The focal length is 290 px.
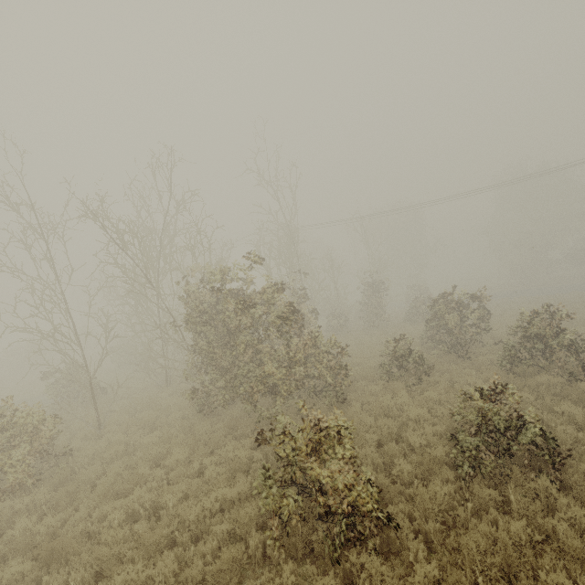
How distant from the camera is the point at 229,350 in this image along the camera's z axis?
1070 cm

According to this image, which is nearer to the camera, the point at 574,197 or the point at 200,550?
the point at 200,550

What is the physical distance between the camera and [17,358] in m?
31.2

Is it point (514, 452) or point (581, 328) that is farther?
point (581, 328)

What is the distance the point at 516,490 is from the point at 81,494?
425 inches

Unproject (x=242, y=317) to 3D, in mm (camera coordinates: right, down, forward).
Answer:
(-1506, 760, 8844)

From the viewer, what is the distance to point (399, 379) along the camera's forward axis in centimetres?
1295

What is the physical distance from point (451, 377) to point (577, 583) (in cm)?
870

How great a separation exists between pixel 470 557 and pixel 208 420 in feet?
29.3

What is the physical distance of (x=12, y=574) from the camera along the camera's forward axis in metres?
6.11

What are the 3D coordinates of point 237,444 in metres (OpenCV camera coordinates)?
(-1.79, 4.94, 9.49)

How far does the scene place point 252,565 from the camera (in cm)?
561

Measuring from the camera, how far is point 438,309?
15547 millimetres

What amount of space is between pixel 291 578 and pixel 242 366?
19.4ft

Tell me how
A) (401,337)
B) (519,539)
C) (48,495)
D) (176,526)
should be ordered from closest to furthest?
(519,539), (176,526), (48,495), (401,337)

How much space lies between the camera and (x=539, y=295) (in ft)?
98.8

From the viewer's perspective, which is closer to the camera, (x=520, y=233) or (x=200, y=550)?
(x=200, y=550)

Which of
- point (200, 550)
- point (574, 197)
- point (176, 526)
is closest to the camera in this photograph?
point (200, 550)
